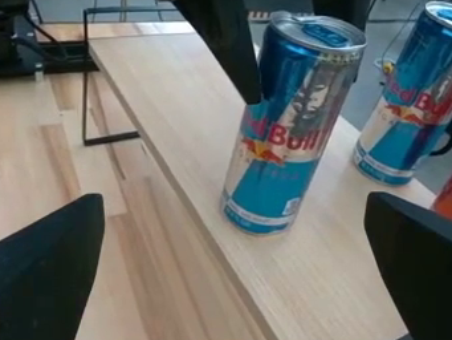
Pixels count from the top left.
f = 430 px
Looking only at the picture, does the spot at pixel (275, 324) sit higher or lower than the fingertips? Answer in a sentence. The spot at pixel (275, 324) is lower in the picture.
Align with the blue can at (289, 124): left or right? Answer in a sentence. To grasp the blue can at (289, 124), the jaws have to slide right.
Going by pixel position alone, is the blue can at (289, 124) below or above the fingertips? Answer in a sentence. In the photo, the blue can at (289, 124) is above the fingertips.
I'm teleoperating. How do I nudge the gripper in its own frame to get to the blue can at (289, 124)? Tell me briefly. Move 3.8 cm right, 2.0 cm down and 12.3 cm forward.
